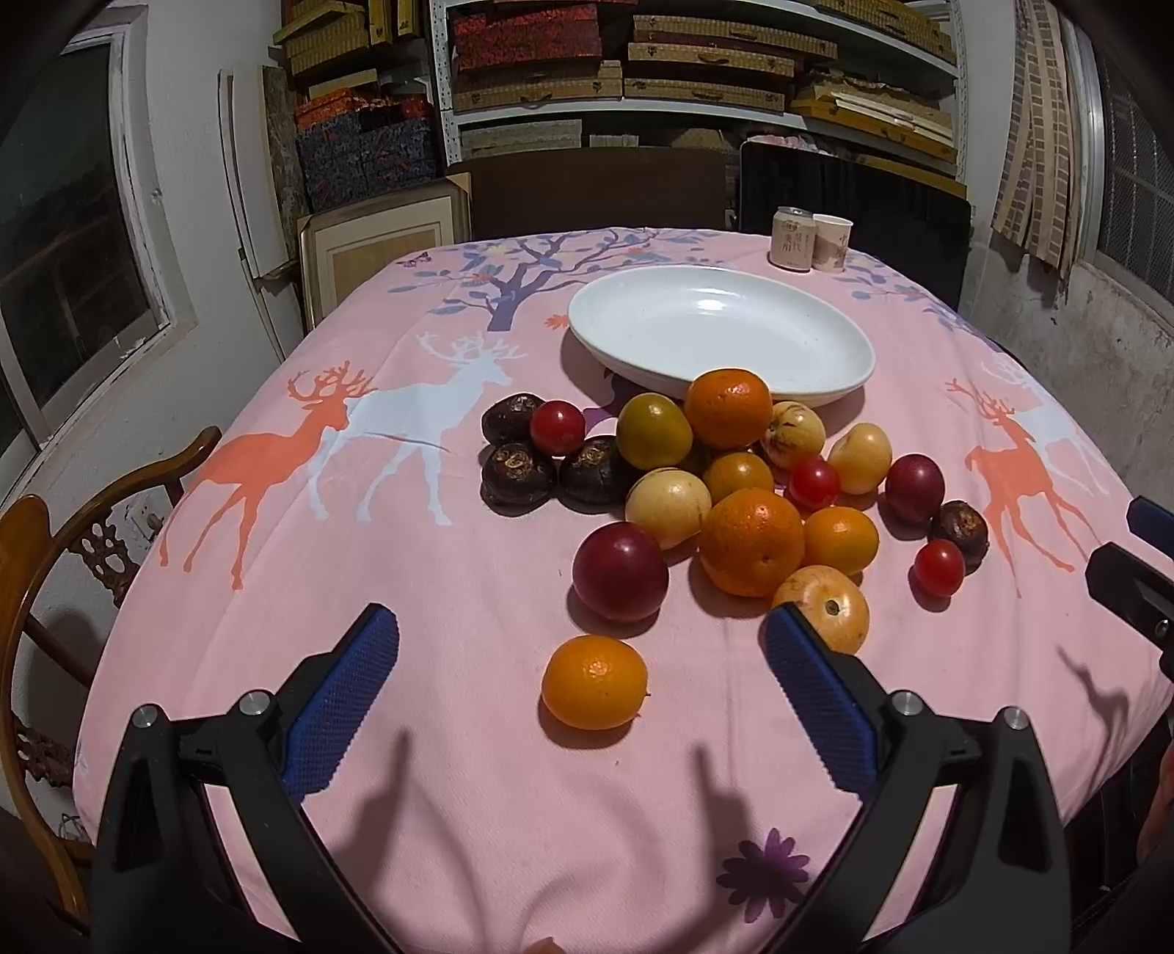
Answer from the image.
<question>quick one: in the image, would the white plate at <662, 326> go down or up to get to the small orange at <752, 534>? Format: JSON</question>
<answer>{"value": "down"}</answer>
<question>Answer farther or closer: relative to the camera, which way must the white plate at <662, 326> move to reach the small orange at <752, 534>? Format: JSON</question>
<answer>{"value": "closer"}</answer>
<question>which direction in depth does the small red fruit at <556, 425> travel to get to the white plate at <662, 326>: farther from the camera or closer to it? Format: JSON</question>
<answer>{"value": "farther"}</answer>
<question>Where the red tomato at <939, 564> currently is, that's where the white plate at <662, 326> should go; what's the move in the camera's left/right, up/down and forward/back directions? I need it in cm. A rough figure will do. Positive means right and down and forward. Format: JSON</question>
<answer>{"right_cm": 10, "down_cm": 18, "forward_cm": -22}</answer>
<question>With the small orange at <752, 534> as the goal, is the required motion of the small red fruit at <556, 425> to the left or to the right in the image? Format: JSON</question>
<answer>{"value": "right"}</answer>
